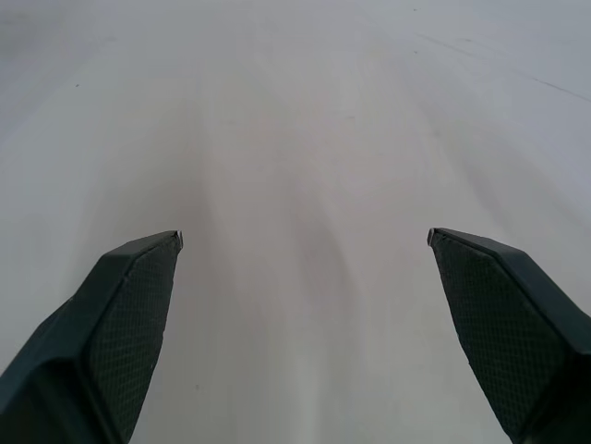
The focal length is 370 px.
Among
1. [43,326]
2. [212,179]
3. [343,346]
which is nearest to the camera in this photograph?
[43,326]

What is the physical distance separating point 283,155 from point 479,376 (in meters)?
0.157

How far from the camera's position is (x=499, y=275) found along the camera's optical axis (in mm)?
71

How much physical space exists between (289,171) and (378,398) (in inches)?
4.79

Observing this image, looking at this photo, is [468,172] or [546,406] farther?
[468,172]

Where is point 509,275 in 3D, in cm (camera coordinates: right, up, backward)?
(4.2, -1.0, -6.9)

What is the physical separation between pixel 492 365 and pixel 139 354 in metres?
0.071

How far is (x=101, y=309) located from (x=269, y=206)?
5.08 inches

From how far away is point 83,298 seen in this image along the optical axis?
0.063m

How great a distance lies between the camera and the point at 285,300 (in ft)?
0.501

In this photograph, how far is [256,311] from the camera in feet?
0.485

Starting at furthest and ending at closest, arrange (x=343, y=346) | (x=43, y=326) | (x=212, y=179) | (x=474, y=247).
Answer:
(x=212, y=179) → (x=343, y=346) → (x=474, y=247) → (x=43, y=326)

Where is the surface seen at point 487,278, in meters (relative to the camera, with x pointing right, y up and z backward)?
(0.041, -0.012, -0.075)

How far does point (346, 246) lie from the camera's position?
172mm

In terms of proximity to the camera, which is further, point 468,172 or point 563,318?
point 468,172

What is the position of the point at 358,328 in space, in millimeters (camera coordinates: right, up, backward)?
(27, -43, -145)

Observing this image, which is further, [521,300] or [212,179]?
[212,179]

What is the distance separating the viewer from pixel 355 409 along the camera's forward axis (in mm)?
126

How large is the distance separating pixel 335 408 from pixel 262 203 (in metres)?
0.101

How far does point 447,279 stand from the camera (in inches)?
3.67

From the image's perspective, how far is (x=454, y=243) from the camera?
0.089 m

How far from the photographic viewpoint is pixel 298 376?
13.3 cm
